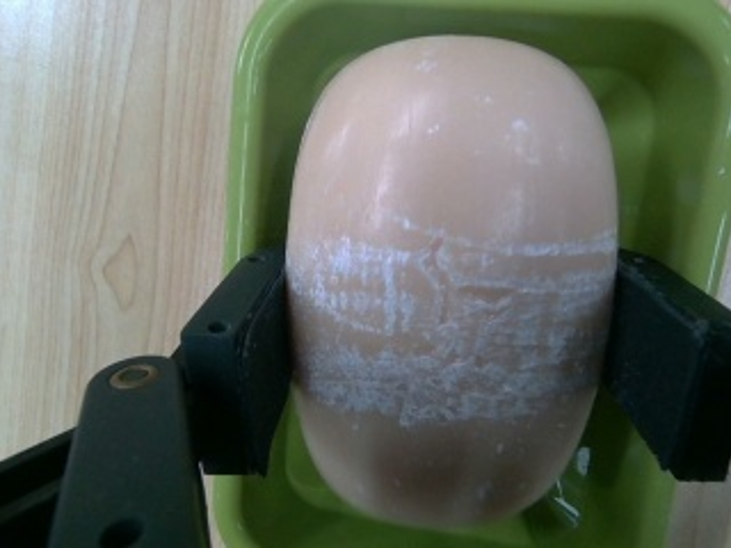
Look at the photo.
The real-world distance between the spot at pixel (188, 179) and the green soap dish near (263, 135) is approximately 4.9 cm.
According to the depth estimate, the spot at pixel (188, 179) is 13.5 cm from the camera.
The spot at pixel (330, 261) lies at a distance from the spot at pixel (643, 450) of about 7.2 cm.
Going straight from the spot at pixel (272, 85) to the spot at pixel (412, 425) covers 6.5 cm.
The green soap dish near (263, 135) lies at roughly 9.5 cm from the camera.
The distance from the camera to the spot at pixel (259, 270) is 8.1 cm.
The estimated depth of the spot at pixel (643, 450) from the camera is 9.2 cm.
